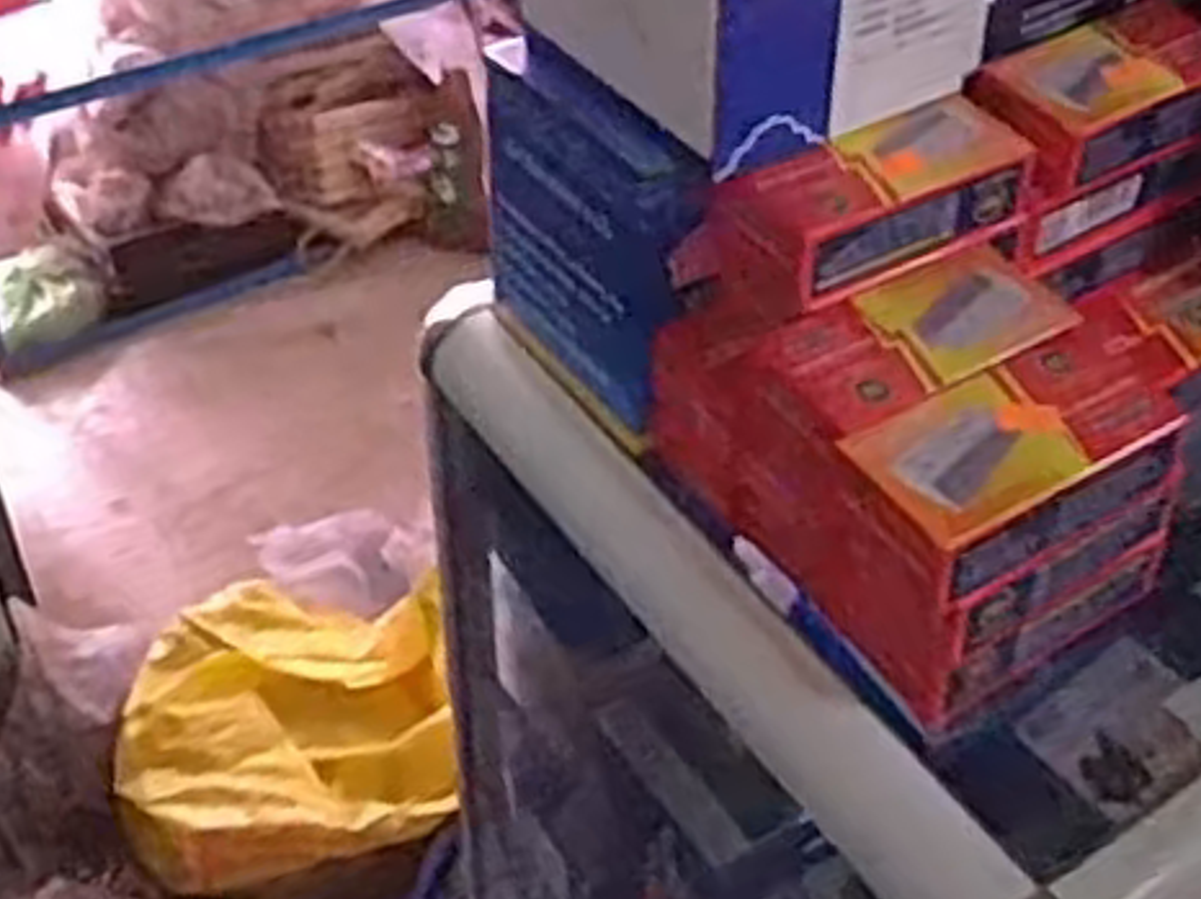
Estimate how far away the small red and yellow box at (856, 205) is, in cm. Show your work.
Edges: (682, 278), (1032, 147)
True size ≈ 13.4 cm
Size in pixels = sqrt((1032 - 682)^2 + (278 - 147)^2) = 374 px
Focal length ≈ 1570 px
Depth = focal length * true size / size in pixels = 1570 * 13.4 / 374 = 56.3 cm
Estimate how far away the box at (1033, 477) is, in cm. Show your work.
Edges: (901, 530), (1176, 401)
True size ≈ 9.9 cm
Size in pixels = sqrt((1176 - 901)^2 + (530 - 401)^2) = 304 px
Depth = focal length * true size / size in pixels = 1570 * 9.9 / 304 = 51.1 cm
